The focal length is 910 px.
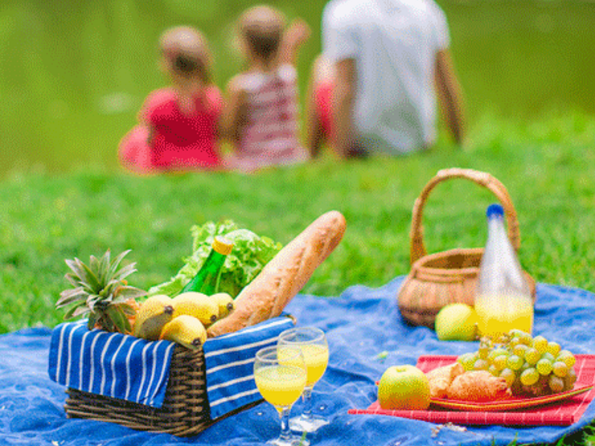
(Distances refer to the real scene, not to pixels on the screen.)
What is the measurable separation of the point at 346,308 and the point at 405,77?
3371 mm

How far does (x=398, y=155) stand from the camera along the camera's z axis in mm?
7471

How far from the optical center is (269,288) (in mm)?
3219

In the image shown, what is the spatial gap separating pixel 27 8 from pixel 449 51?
27.9 ft

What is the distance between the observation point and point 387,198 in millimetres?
6167

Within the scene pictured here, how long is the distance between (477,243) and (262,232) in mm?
1290

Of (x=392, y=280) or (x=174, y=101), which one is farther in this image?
(x=174, y=101)

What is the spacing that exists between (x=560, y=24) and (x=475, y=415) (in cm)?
1303

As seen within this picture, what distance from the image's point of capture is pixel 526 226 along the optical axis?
213 inches

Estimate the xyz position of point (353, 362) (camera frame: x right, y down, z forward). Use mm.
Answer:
(214, 537, 3512)

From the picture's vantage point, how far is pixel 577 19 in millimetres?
15262

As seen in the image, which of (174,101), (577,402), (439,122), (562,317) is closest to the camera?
(577,402)

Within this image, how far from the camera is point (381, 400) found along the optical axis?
310 cm

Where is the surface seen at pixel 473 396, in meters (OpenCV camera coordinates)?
(0.58, 0.57, 3.04)

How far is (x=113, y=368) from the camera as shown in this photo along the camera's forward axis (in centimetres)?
300

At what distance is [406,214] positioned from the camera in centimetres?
581

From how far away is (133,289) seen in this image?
9.91ft

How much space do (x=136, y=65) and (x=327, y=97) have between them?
583 centimetres

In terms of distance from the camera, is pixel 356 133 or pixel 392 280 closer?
pixel 392 280

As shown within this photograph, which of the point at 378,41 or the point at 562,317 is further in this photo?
the point at 378,41

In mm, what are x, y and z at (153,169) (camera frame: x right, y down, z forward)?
(-1189, -446, 7457)

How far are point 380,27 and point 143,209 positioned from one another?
2.33 meters

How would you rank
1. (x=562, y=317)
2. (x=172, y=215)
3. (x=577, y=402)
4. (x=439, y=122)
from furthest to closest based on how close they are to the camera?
(x=439, y=122), (x=172, y=215), (x=562, y=317), (x=577, y=402)
